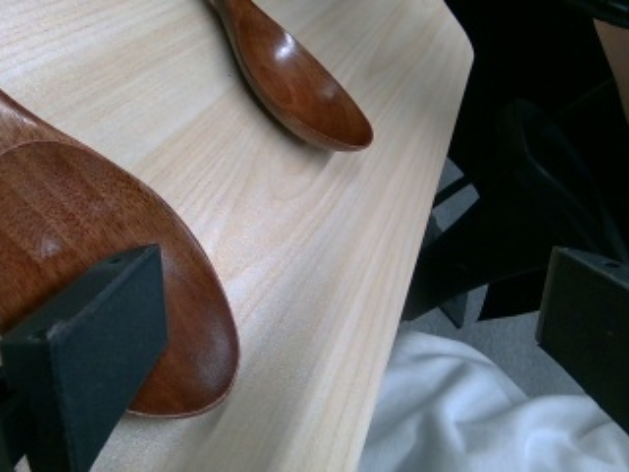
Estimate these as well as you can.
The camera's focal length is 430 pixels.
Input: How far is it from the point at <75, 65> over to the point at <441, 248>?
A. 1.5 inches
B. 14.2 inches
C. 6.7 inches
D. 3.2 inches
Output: B
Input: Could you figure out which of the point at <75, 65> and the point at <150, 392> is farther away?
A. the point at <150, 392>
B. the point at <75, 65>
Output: B
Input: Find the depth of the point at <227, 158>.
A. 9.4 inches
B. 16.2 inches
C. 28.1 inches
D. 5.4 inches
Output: D
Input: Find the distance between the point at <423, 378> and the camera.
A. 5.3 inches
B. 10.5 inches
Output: B
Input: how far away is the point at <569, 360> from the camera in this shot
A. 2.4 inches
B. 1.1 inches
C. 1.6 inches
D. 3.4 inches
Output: D
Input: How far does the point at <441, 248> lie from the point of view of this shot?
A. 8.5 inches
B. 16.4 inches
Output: B
